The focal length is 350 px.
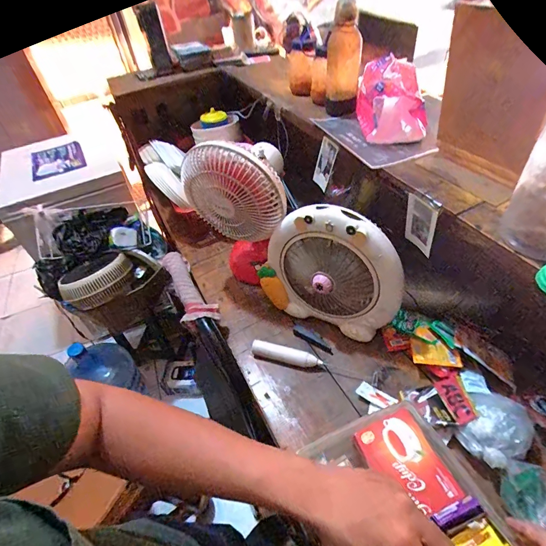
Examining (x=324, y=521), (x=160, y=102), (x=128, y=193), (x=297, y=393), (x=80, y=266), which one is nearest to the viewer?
(x=324, y=521)

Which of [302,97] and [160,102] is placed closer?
[302,97]

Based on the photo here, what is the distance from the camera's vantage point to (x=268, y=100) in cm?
77.5

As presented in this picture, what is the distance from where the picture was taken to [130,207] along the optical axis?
53.25 inches

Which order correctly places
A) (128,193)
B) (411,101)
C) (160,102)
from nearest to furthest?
(411,101) < (160,102) < (128,193)

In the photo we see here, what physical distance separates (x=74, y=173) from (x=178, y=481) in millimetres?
1423

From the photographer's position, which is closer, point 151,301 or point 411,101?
point 411,101

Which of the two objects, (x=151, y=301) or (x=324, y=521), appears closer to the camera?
(x=324, y=521)

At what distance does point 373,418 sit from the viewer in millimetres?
504

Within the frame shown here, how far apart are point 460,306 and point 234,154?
493 mm

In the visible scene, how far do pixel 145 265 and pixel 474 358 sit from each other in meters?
1.09

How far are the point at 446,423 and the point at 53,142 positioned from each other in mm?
1922

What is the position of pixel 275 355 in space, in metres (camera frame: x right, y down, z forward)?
(0.005, 0.158, 0.668)

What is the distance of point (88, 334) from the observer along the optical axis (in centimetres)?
165.8

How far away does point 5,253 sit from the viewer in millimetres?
2266

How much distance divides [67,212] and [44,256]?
17.0cm

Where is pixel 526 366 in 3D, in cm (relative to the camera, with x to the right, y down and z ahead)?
(42.7, 15.8, 58.9)

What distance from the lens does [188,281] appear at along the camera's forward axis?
83.3 cm

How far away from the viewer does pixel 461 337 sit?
0.64 metres

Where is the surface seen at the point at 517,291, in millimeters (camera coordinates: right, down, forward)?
(417, 31, 596)

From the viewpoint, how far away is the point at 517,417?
49.5 cm

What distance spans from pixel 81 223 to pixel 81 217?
0.068ft

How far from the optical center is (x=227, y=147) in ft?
1.93
